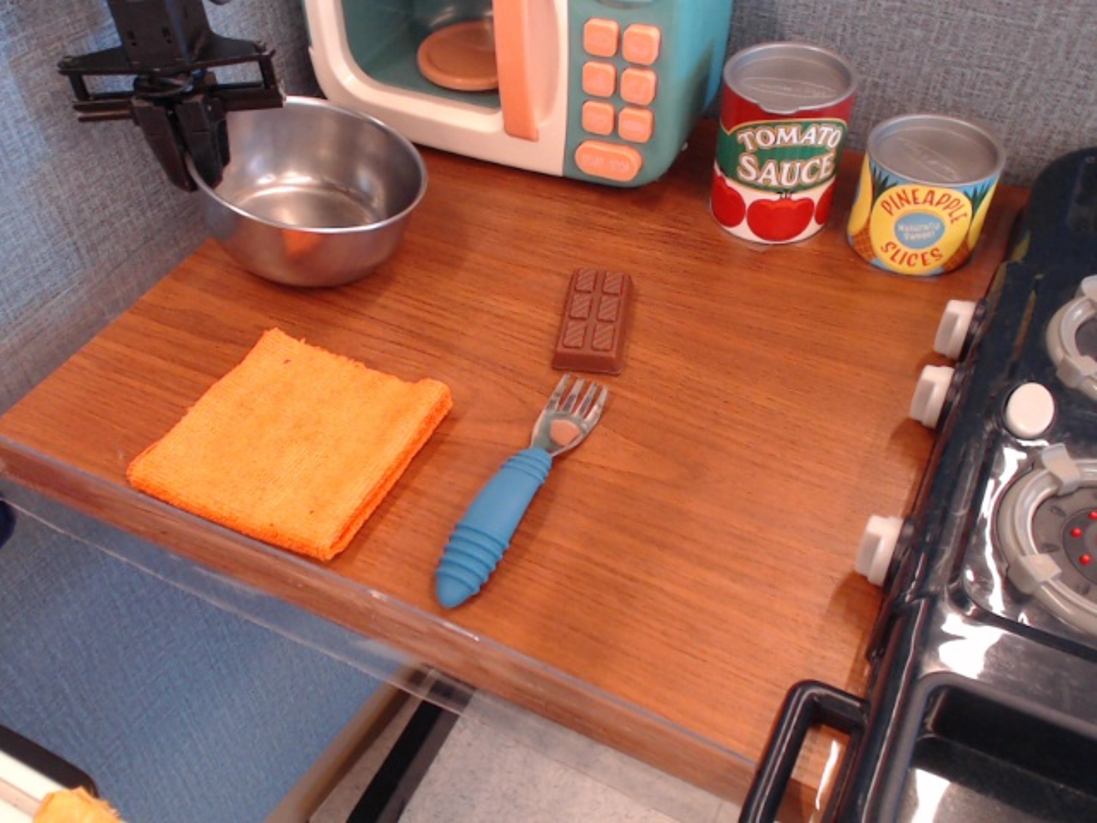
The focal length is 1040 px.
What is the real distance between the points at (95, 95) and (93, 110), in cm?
0.9
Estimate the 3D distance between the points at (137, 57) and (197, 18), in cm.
3.7
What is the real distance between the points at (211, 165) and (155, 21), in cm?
7.2
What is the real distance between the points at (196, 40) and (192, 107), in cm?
3.2
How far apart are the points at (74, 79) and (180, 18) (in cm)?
6.5
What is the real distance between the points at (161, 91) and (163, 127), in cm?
1.9
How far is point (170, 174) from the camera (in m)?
0.518
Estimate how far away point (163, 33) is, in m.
0.471
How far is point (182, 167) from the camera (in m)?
0.519
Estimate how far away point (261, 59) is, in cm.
48.5
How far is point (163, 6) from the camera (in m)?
0.462
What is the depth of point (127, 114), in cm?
50.4
